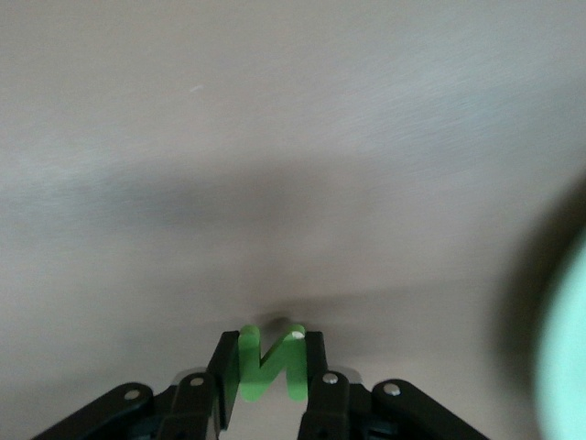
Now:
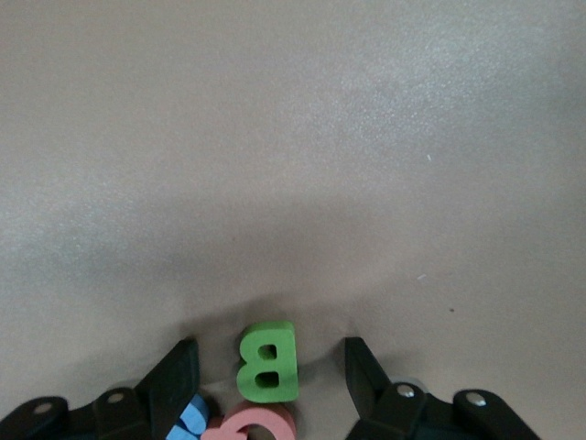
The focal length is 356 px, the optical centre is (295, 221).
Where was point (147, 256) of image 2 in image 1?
[87, 375]
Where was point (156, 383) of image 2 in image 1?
on the gripper
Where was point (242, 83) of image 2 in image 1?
[178, 265]
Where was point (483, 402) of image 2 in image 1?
on the gripper
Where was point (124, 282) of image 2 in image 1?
[66, 391]
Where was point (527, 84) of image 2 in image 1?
[408, 310]
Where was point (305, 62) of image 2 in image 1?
[231, 259]
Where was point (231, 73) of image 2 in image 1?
[171, 256]
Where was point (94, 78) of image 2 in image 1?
[63, 238]
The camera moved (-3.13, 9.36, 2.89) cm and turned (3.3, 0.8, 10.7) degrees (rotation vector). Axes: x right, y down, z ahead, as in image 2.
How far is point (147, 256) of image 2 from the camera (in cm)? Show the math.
Same point in image 1: (87, 375)
Lens distortion: small
With the camera's turn undone = (87, 375) rotated by (-3.3, -0.8, -10.7) degrees = (109, 440)
Parallax in y = 440 - 256 = 184 px
Pixels from centre = 440 - 221 = 219 px
Depth = (focal length * move down - pixels from centre * move ahead) / parallax = (356 * 9.36 - 219 * 2.89) / 184 = (3332.16 - 632.91) / 184 = 2699.25 / 184 = 14.7 cm
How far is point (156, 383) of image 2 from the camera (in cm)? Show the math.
Same point in image 1: it moves with the camera, so can't triangulate
Depth ~ 11.6 cm
